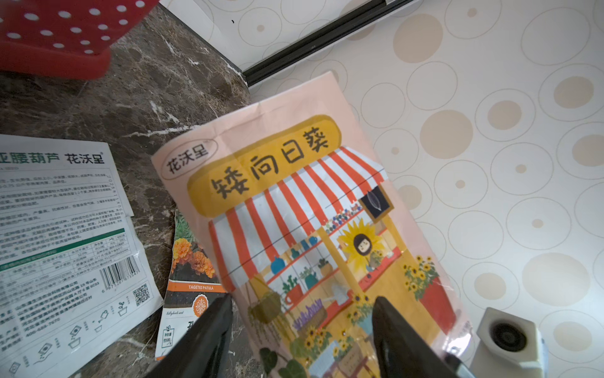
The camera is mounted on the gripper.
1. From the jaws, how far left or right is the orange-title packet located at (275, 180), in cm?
1.1 centimetres left.
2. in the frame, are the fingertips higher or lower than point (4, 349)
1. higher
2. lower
1.
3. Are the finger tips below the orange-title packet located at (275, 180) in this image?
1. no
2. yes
2.
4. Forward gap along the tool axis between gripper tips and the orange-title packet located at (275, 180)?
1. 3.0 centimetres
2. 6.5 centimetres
1.
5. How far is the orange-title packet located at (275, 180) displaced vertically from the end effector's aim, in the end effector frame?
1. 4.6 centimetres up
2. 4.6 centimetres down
1.
